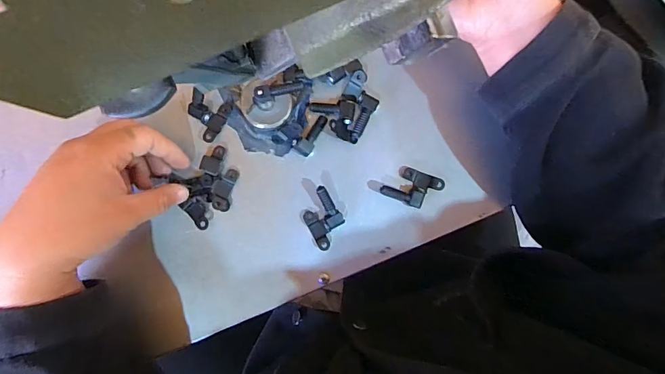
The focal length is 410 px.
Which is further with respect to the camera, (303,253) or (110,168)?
(303,253)

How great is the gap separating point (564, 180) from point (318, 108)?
0.190 m

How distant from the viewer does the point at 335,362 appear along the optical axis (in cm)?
33.6

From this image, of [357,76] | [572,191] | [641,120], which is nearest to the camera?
[641,120]

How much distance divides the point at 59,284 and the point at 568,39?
0.348 m

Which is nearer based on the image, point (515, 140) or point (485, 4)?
point (485, 4)

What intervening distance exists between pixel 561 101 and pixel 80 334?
0.346 m

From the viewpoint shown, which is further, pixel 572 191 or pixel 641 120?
pixel 572 191

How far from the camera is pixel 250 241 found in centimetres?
33.8

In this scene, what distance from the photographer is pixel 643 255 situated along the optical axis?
0.267 m

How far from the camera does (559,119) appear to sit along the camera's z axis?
10.69 inches

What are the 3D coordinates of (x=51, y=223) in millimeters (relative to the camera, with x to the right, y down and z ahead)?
(-167, 22, 241)

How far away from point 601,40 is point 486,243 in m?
0.297

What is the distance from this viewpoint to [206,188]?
32.5cm

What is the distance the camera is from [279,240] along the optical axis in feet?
1.109

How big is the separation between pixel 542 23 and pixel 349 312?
0.337 meters

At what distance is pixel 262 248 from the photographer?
338 mm

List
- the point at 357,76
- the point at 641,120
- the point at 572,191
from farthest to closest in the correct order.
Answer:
1. the point at 357,76
2. the point at 572,191
3. the point at 641,120

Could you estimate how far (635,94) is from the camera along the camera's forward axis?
0.863ft

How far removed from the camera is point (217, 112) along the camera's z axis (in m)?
0.330

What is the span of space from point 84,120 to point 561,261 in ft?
1.304

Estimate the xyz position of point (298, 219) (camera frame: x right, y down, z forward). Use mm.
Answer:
(-28, 27, 336)

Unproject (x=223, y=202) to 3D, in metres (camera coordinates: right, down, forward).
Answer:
(-0.088, 0.012, 0.326)
